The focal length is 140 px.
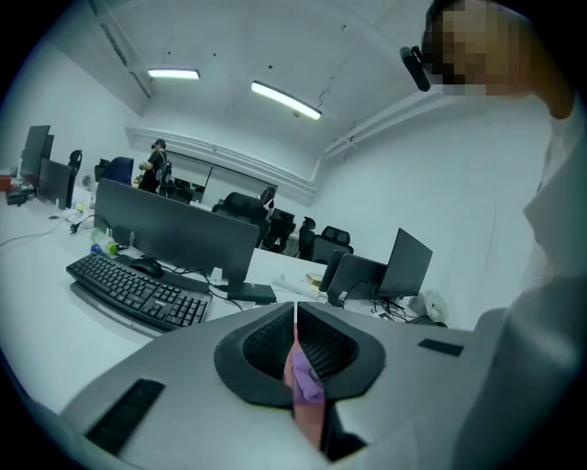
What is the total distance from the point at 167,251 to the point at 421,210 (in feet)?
6.487

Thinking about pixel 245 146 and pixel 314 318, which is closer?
pixel 314 318

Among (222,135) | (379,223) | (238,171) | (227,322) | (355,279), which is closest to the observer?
(227,322)

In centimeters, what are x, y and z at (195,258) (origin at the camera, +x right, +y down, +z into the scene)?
(-37.4, 9.0, 45.6)

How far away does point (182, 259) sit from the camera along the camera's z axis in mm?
440

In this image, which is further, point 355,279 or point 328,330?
point 355,279

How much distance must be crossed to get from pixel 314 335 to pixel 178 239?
0.561 m

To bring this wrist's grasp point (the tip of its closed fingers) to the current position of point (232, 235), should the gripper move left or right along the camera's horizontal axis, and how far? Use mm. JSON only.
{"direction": "left", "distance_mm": 236}

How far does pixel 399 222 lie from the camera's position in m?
1.370

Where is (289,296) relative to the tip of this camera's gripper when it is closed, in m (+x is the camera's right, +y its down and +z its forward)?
(-0.032, 0.224, 0.486)

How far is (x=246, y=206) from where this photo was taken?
1.183 metres

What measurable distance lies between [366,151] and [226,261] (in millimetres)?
2816

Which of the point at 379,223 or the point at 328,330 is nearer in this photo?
the point at 328,330

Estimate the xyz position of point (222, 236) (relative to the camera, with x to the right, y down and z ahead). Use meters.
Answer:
(-0.264, 0.006, 0.472)

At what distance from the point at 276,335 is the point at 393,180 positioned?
2132 mm

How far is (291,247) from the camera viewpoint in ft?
11.397

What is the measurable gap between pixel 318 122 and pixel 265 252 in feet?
9.558

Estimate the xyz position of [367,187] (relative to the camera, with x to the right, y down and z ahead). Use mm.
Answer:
(1142, -740, 1977)

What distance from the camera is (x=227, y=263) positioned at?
0.496 m

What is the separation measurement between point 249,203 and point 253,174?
242.2 cm

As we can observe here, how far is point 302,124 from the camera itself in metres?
2.589

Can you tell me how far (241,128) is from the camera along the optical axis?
8.283 ft

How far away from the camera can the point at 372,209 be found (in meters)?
1.790

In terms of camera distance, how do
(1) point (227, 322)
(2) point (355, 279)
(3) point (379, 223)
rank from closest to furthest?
(1) point (227, 322)
(2) point (355, 279)
(3) point (379, 223)

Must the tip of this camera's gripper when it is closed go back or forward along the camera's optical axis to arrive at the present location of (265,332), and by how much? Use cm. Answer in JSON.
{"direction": "back", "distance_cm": 3.9}

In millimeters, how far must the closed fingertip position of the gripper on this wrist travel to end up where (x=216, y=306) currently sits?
400

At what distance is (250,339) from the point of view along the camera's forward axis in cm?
6.0
